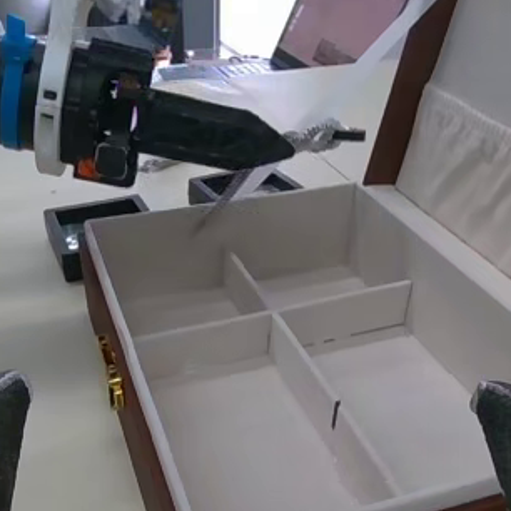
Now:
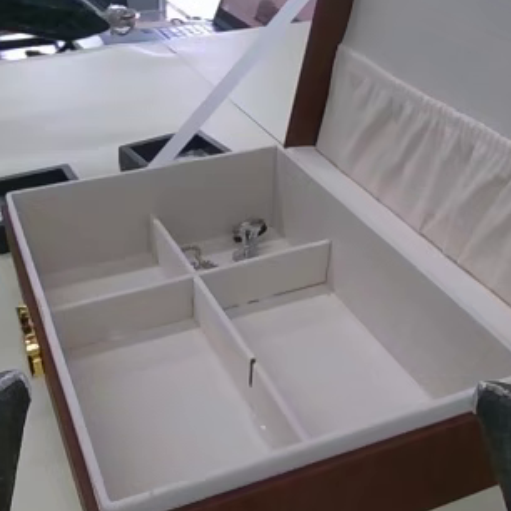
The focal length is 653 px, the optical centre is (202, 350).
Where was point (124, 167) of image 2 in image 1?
[195, 200]
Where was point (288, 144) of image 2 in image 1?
[367, 182]
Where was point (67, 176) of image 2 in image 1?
[138, 206]
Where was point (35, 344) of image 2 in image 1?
[117, 376]
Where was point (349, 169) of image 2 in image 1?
[433, 209]
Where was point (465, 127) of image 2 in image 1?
out of view
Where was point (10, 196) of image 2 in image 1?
[88, 223]
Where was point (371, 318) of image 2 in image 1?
[456, 363]
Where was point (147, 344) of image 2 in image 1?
[222, 380]
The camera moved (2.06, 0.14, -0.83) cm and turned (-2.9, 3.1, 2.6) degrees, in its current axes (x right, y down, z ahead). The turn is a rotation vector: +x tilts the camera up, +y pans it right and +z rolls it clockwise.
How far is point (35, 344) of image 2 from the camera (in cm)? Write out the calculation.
Match in image 1: (117, 376)
Lens distortion: small
Corrected for the turn = (117, 376) rotated by (2.9, -3.1, -2.6) degrees = (81, 348)
Shift in x = 81 - 35 = 46 px
Pixels from centre = 81 - 202 = -121 px
Depth = (focal length × move right - pixels from centre × move ahead) / shift = (653 × 2.06 - (-121) × (-0.83)) / 46 = (1345.18 - 100.43) / 46 = 1244.75 / 46 = 27.1 cm
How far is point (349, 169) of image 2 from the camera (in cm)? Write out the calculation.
Match in image 1: (433, 209)
Lens distortion: small
Corrected for the turn = (433, 209) rotated by (2.9, -3.1, -2.6) degrees = (389, 167)
Shift in x = 389 - 349 = 40 px
Pixels from centre = 389 - 202 = 187 px
Depth = (focal length × move right - pixels from centre × move ahead) / shift = (653 × 2.06 - 187 × (-0.83)) / 40 = (1345.18 - (-155.21)) / 40 = 1500.39 / 40 = 37.5 cm
